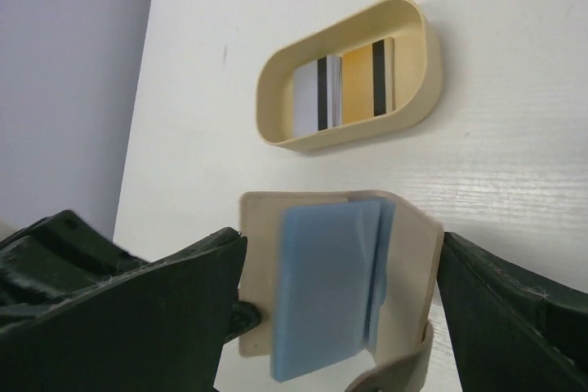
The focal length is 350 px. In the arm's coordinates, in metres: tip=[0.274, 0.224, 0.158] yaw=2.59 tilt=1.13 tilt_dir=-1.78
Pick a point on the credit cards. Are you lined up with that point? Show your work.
Credit cards: at (322, 294)
Where the gripper would land if lowered straight down: (376, 239)
Gap right in the image ≈ -0.025 m
Gap up in the image ≈ -0.028 m
Image right, in the arm's axes = (cos(yaw), sin(yaw)) = (cos(2.59), sin(2.59)) = (-0.852, 0.524)
Image up, in the arm's axes = (-sin(yaw), cos(yaw)) = (-0.524, -0.852)
Move = gap right · image right + gap up · image up = -0.025 · (-0.852, 0.524) + (-0.028) · (-0.524, -0.852) = (0.036, 0.011) m
Goal = tip + move = (0.274, 0.224) + (0.036, 0.011) = (0.310, 0.235) m
Length of the move = √(0.036² + 0.011²) = 0.038 m
Lined up (within 0.02 m)? 0.038 ≥ 0.02, so no
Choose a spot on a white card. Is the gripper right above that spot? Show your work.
White card: at (312, 98)
Where the gripper would land if lowered straight down: (376, 239)
Gap right in the image ≈ -0.138 m
Gap up in the image ≈ 0.148 m
Image right, in the arm's axes = (cos(yaw), sin(yaw)) = (cos(2.59), sin(2.59)) = (-0.852, 0.524)
Image up, in the arm's axes = (-sin(yaw), cos(yaw)) = (-0.524, -0.852)
Move = gap right · image right + gap up · image up = -0.138 · (-0.852, 0.524) + 0.148 · (-0.524, -0.852) = (0.040, -0.198) m
Goal = tip + move = (0.274, 0.224) + (0.040, -0.198) = (0.314, 0.026) m
Length of the move = √(0.040² + (-0.198)²) = 0.202 m
Lined up (within 0.02 m)? 0.202 ≥ 0.02, so no
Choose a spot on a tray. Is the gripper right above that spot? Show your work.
Tray: at (350, 137)
Where the gripper would land if lowered straight down: (376, 239)
Gap right in the image ≈ -0.085 m
Gap up in the image ≈ 0.094 m
Image right, in the arm's axes = (cos(yaw), sin(yaw)) = (cos(2.59), sin(2.59)) = (-0.852, 0.524)
Image up, in the arm's axes = (-sin(yaw), cos(yaw)) = (-0.524, -0.852)
Move = gap right · image right + gap up · image up = -0.085 · (-0.852, 0.524) + 0.094 · (-0.524, -0.852) = (0.023, -0.125) m
Goal = tip + move = (0.274, 0.224) + (0.023, -0.125) = (0.297, 0.099) m
Length of the move = √(0.023² + (-0.125)²) = 0.127 m
Lined up (within 0.02 m)? 0.127 ≥ 0.02, so no
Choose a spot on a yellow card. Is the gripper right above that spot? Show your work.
Yellow card: at (367, 82)
Where the gripper would land if lowered straight down: (376, 239)
Gap right in the image ≈ -0.073 m
Gap up in the image ≈ 0.149 m
Image right, in the arm's axes = (cos(yaw), sin(yaw)) = (cos(2.59), sin(2.59)) = (-0.852, 0.524)
Image up, in the arm's axes = (-sin(yaw), cos(yaw)) = (-0.524, -0.852)
Move = gap right · image right + gap up · image up = -0.073 · (-0.852, 0.524) + 0.149 · (-0.524, -0.852) = (-0.016, -0.165) m
Goal = tip + move = (0.274, 0.224) + (-0.016, -0.165) = (0.258, 0.059) m
Length of the move = √((-0.016)² + (-0.165)²) = 0.166 m
Lined up (within 0.02 m)? 0.166 ≥ 0.02, so no
